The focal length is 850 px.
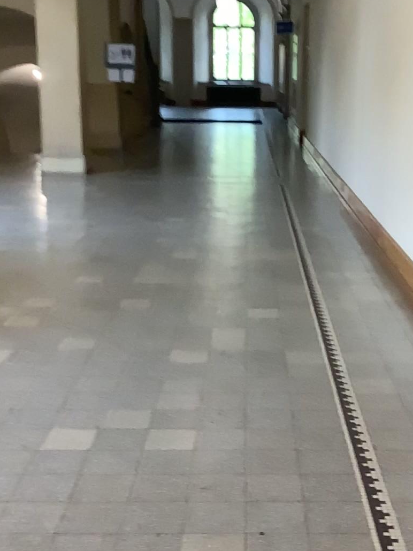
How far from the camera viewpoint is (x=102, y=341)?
4.51 meters

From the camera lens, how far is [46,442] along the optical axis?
3381mm

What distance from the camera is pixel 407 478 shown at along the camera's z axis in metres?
3.06

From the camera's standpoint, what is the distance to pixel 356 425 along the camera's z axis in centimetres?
349

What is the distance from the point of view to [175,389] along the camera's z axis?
3.89m

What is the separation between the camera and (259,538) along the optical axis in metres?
2.70

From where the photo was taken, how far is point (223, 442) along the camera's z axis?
11.1 feet

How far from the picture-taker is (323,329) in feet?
15.2
